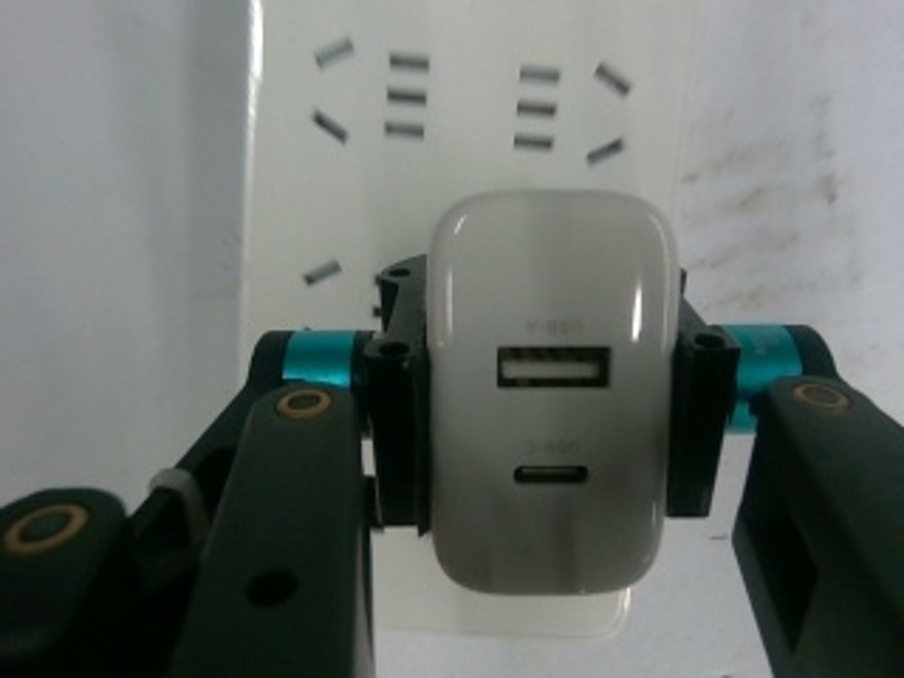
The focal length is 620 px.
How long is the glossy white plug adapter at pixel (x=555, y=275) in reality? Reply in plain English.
Looks like 5.7 cm.

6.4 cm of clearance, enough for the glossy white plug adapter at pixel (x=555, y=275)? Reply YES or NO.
YES

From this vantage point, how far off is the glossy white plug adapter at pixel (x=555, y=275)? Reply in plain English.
8.2 cm from the camera.

